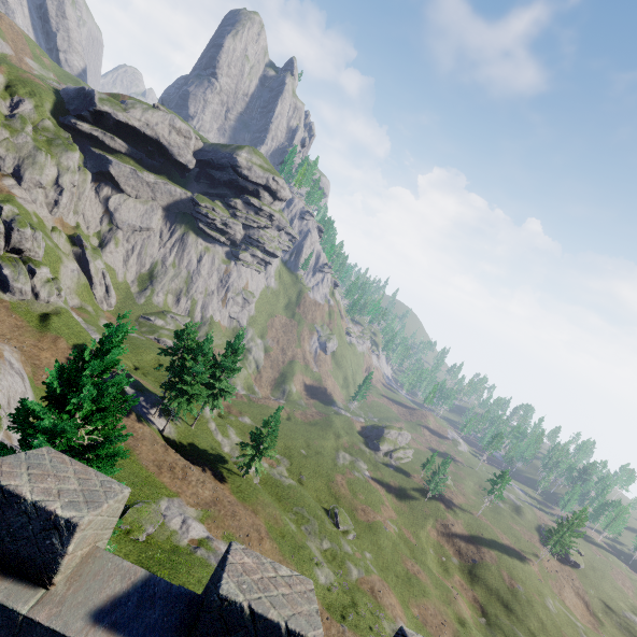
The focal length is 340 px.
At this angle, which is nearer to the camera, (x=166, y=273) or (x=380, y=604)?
(x=380, y=604)

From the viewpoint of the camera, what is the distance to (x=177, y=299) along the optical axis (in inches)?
3033

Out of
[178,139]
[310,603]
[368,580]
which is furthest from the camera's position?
[178,139]

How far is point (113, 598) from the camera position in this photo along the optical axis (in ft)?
13.0

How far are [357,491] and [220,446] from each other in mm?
27244

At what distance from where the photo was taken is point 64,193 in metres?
59.9

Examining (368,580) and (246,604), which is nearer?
(246,604)

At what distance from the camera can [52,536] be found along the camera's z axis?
3642 millimetres

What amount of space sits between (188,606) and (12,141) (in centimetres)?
7883

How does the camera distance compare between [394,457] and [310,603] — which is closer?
[310,603]

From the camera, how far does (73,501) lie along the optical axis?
12.7ft

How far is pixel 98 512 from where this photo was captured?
13.0 feet

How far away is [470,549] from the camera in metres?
63.0

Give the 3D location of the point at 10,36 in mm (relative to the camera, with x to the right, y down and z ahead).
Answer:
(-71352, -65180, 81693)

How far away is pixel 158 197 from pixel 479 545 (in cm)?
9611

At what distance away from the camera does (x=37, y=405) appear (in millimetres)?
10722

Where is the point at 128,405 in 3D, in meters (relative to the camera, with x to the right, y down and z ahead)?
(-7.56, 3.47, 13.64)

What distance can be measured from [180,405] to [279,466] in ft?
77.8

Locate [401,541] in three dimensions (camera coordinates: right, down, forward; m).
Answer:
(13.55, 36.41, 55.00)

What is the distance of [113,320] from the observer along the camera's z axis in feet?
209

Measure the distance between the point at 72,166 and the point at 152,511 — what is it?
6415cm

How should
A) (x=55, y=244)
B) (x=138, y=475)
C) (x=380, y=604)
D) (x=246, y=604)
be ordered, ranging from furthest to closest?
(x=55, y=244) > (x=380, y=604) > (x=138, y=475) > (x=246, y=604)

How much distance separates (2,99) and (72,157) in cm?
1384
